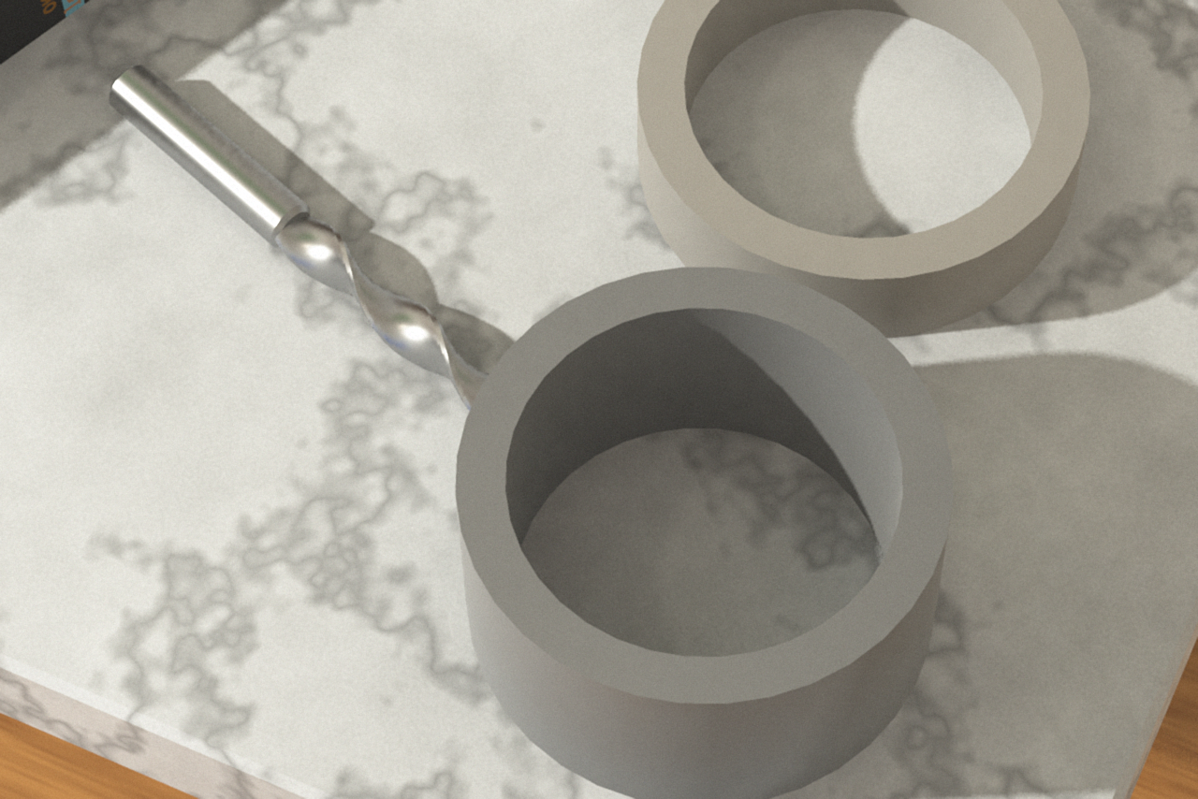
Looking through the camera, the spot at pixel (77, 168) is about 0.766 m away.
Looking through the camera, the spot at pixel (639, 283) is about 0.693 m away.
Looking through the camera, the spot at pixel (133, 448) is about 0.731 m away.
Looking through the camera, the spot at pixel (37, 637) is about 0.709 m away.
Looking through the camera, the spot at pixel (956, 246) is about 0.725 m away.
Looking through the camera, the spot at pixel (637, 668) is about 0.651 m away.
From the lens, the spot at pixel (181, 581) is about 0.715 m away.
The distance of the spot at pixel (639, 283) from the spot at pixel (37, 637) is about 0.142 m.
